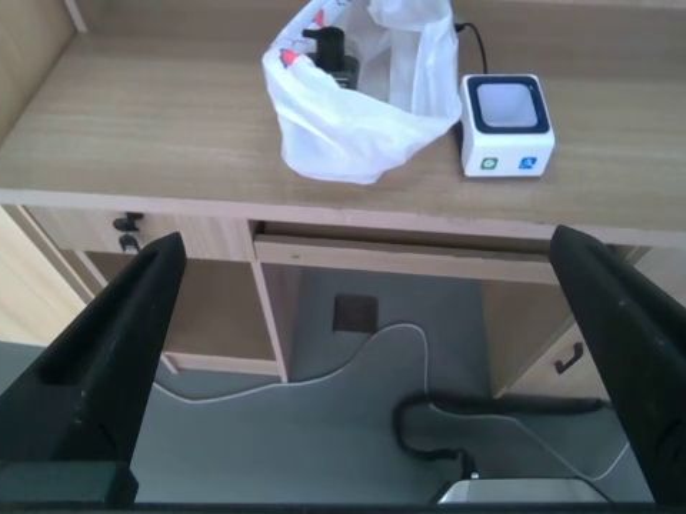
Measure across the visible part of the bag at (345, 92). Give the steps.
Real size ≈ 21.9 cm
Edge pixels: (269, 92), (458, 92)
Size in pixels = 458 - 269 = 189 px
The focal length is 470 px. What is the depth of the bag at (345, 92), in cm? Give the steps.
Distance = focal length · real size / size in pixels = 470 · 21.9 / 189 = 54.5 cm
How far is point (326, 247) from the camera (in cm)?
62.9
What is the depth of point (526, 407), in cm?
113.6
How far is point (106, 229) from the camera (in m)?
0.616
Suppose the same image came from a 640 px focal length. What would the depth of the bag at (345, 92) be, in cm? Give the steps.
Distance = focal length · real size / size in pixels = 640 · 21.9 / 189 = 74.2 cm
